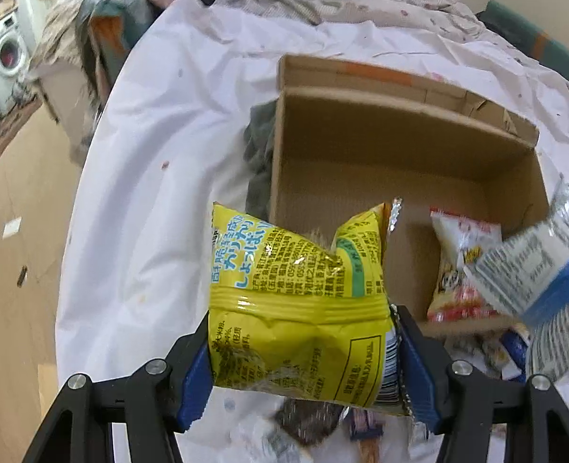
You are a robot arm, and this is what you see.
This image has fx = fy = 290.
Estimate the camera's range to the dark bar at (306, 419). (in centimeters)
20.4
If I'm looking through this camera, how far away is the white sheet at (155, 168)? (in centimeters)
34.4
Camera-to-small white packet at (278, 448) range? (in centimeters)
19.3
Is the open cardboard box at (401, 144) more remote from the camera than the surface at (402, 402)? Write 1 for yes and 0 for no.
1
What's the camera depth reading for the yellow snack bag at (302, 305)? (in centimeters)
8.3
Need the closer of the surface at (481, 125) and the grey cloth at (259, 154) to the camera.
surface at (481, 125)
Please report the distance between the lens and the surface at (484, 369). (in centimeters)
21.7
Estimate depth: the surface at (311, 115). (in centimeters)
23.8
